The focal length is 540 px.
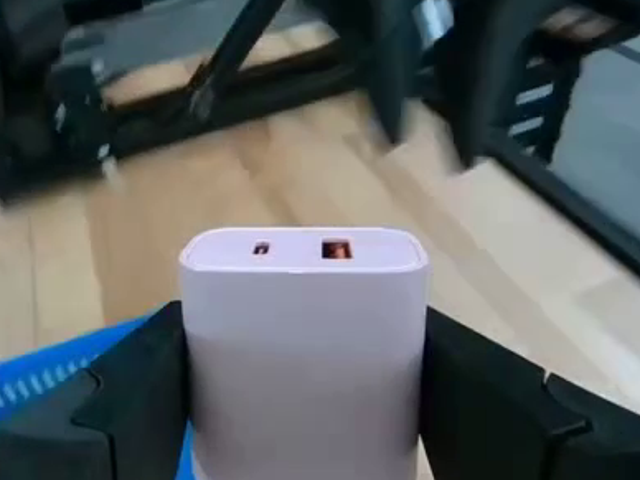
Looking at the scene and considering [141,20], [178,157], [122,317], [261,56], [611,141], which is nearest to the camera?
[122,317]

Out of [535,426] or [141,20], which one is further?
[141,20]

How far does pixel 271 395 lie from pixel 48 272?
1.196ft

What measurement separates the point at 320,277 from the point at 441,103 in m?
0.15

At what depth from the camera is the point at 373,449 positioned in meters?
0.09

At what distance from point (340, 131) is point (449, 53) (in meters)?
0.29

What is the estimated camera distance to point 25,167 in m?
0.45

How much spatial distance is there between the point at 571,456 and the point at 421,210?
0.36 metres

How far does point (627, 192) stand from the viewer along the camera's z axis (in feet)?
5.90

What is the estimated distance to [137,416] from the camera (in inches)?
2.38

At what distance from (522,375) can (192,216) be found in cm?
37.7

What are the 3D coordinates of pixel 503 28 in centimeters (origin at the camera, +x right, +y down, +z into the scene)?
(6.5, -7.6, 20.0)

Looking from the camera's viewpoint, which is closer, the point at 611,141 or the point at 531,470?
the point at 531,470

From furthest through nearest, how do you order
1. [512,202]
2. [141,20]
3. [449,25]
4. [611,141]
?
[611,141] → [141,20] → [512,202] → [449,25]

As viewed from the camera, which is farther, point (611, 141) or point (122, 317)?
point (611, 141)

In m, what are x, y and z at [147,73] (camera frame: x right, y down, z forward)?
(-0.196, -0.189, 0.584)

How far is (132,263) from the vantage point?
1.294 feet

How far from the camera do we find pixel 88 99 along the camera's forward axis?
0.50 meters

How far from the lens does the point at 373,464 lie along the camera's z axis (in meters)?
0.09

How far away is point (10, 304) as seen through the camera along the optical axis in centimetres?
37.0

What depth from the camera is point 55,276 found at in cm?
38.8

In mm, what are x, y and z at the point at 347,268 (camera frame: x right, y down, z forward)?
(4, 4, 83)

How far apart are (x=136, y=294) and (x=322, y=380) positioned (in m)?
0.32
